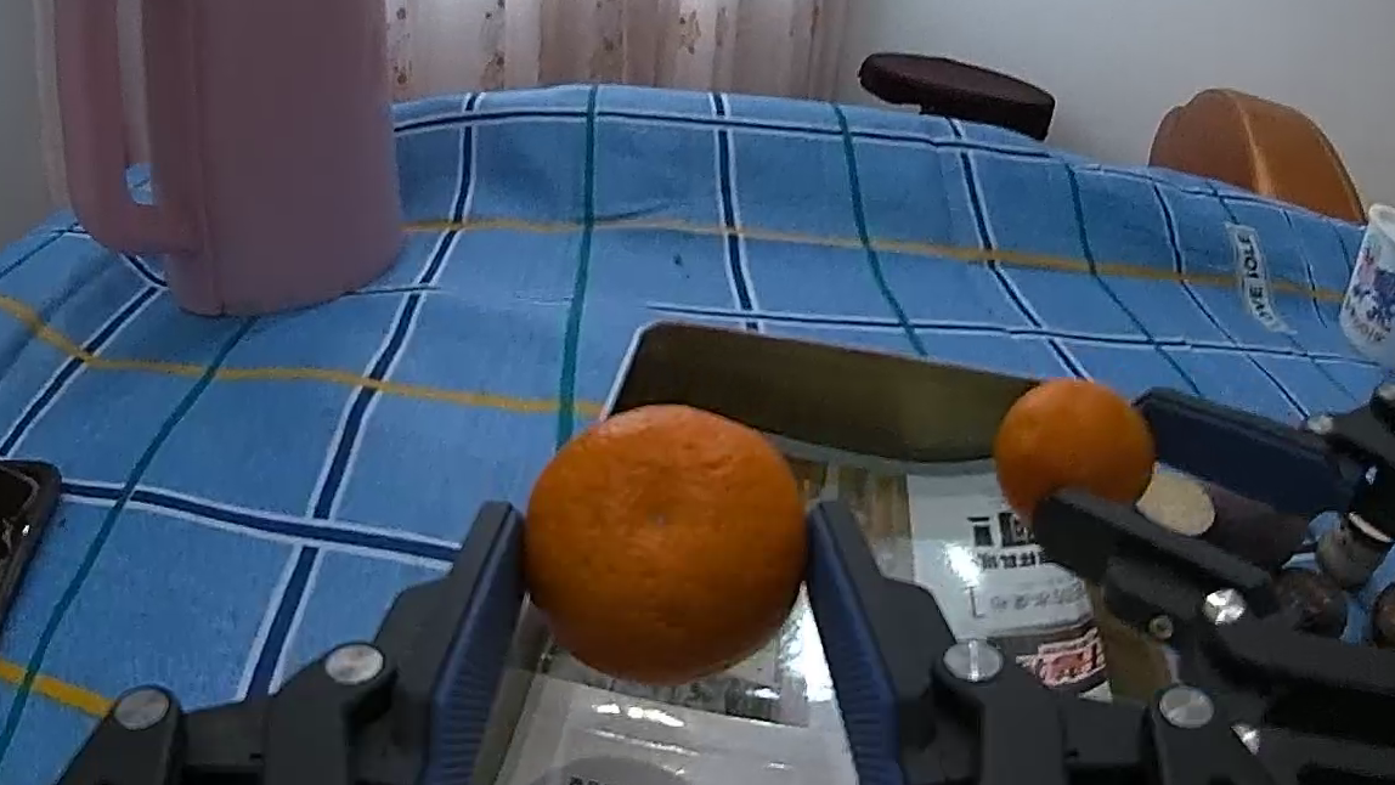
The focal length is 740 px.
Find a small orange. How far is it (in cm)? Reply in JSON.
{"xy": [668, 519], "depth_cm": 10.5}
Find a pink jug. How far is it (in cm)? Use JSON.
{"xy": [276, 207], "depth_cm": 30.2}
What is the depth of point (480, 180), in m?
0.42
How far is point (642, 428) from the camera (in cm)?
11.6
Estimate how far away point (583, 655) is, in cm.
10.8
